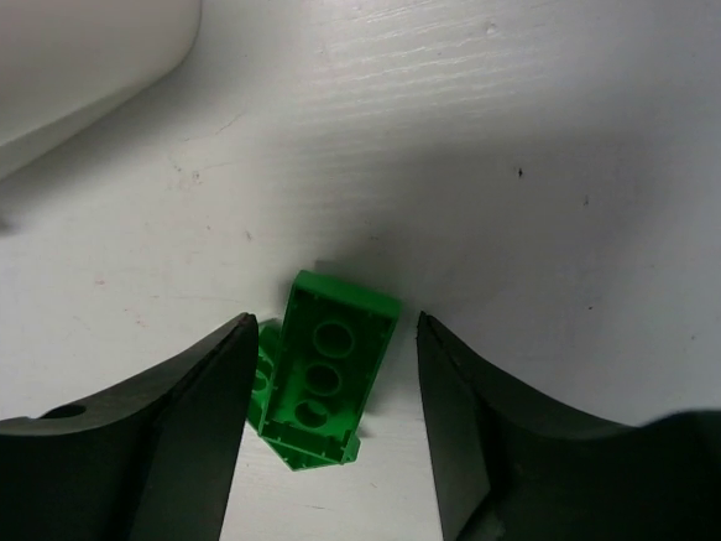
Taking depth into account, what's the distance between the point at <599, 175> and the point at <214, 333>? A rough figure will do. Answer: 10 centimeters.
Pick the farther one: the point at <214, 333> or the point at <291, 279>. Answer: The point at <291, 279>.
For this image, determine the depth of the point at <234, 142>. A rough figure will do. Answer: 13 centimeters.
Depth of the point at <456, 318> from the viewer? A rough figure will do. Answer: 14 centimeters.
Tell me the distance from the viewpoint to the point at <304, 154>. A rough figure will do. Answer: 13 centimeters.
Checking: how far is the point at <386, 94> from my camera right now? A rough figure will do. Answer: 11 centimeters.
Let me know the depth of the point at <599, 175>. A rough figure will do. Answer: 11 centimeters.
